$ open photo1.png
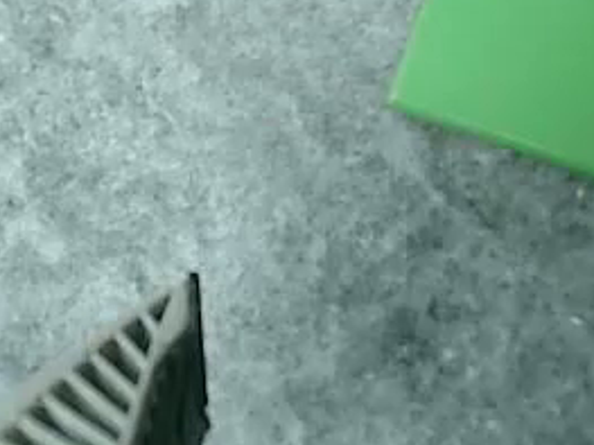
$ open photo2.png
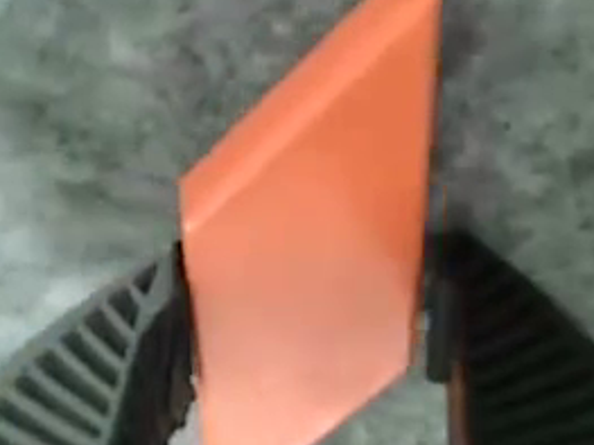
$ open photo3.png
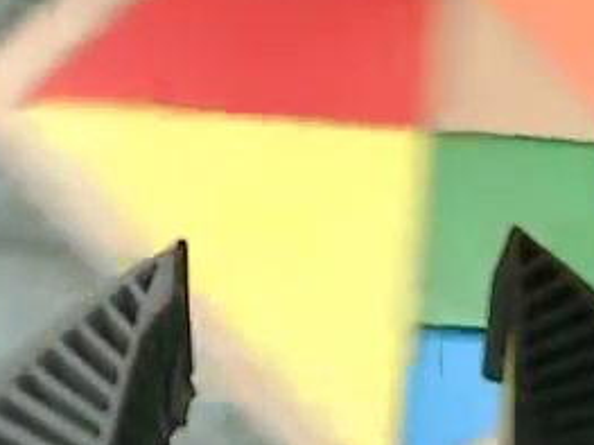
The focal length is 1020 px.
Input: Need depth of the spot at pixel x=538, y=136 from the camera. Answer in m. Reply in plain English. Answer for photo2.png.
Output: I'd say 0.10 meters.
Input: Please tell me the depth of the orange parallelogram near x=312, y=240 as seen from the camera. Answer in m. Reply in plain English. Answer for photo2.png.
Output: Close to 0.10 meters.
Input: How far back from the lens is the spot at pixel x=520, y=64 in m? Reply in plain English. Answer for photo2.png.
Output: Roughly 0.10 meters.
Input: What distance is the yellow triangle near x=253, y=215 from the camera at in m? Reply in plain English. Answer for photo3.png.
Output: It's about 0.18 meters away.
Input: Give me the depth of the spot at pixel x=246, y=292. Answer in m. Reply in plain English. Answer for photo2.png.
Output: Looks like 0.11 meters.
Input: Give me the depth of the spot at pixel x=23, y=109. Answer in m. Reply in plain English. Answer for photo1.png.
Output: Roughly 0.15 meters from the viewpoint.
